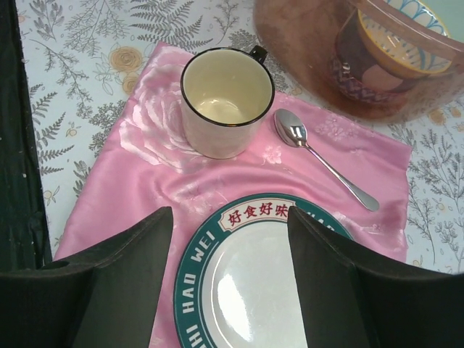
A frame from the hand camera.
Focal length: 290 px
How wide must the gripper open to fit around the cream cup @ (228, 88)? 3.3 in wide.
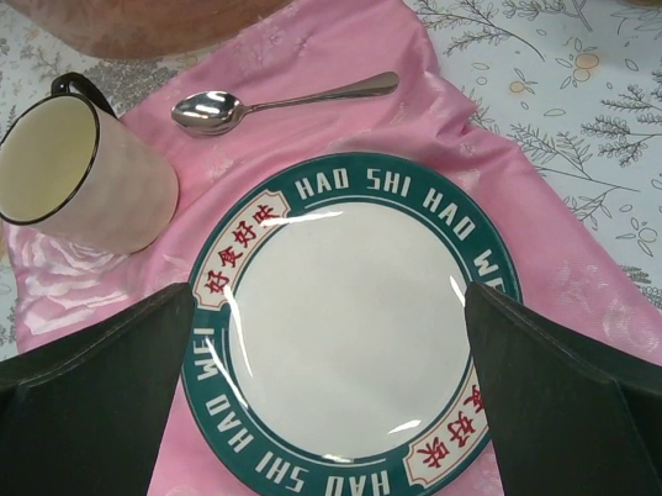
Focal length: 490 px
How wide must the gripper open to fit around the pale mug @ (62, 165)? 3.2 in wide.
